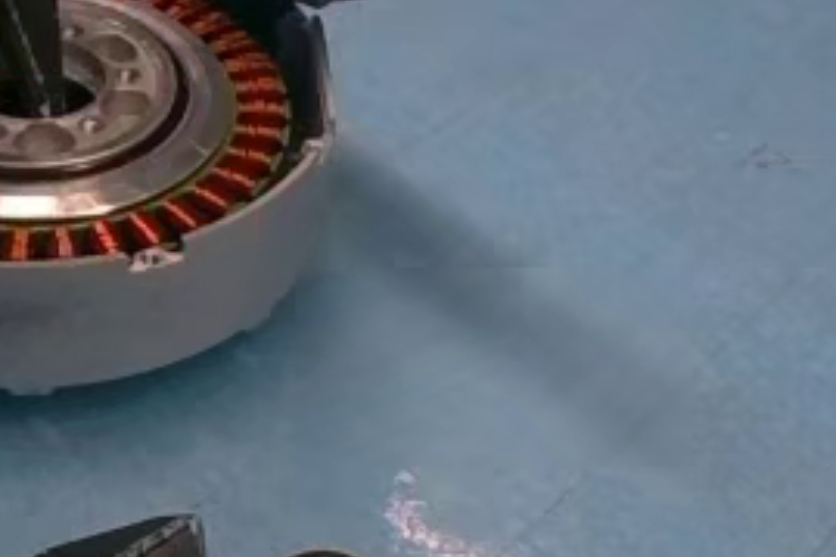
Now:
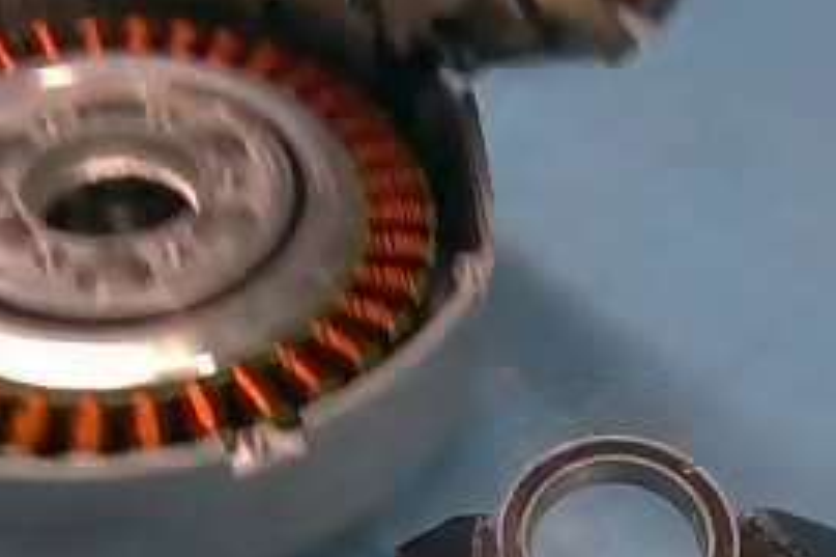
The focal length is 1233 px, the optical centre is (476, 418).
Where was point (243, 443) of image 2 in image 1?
[138, 259]
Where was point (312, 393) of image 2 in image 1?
[190, 228]
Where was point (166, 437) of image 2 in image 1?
[77, 252]
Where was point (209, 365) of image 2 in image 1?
[110, 208]
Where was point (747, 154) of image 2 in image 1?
[558, 91]
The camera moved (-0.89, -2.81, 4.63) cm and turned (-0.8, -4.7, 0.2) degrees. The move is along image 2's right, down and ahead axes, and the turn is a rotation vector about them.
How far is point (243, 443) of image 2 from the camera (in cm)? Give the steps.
Same point in image 1: (138, 259)
Lens distortion: small
Corrected for the turn = (138, 259) rotated by (0.8, 4.7, -0.2) degrees = (243, 246)
Shift in y = 246 - 443 = -197 px
Pixels from centre = 246 - 418 = -172 px
Depth = (focal length · move down - pixels from centre · move ahead) / shift = (1233 · (-2.81) - (-172) · 4.63) / (-197) = (-3464.73 - (-796.36)) / (-197) = -2668.37 / (-197) = 13.5 cm
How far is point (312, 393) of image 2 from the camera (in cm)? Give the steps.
Same point in image 1: (190, 228)
Lens distortion: small
Corrected for the turn = (190, 228) rotated by (0.8, 4.7, -0.2) degrees = (294, 214)
Shift in y = 214 - 393 = -179 px
Pixels from centre = 214 - 418 = -204 px
Depth = (focal length · move down - pixels from centre · move ahead) / shift = (1233 · (-2.81) - (-204) · 4.63) / (-179) = (-3464.73 - (-944.52)) / (-179) = -2520.21 / (-179) = 14.1 cm
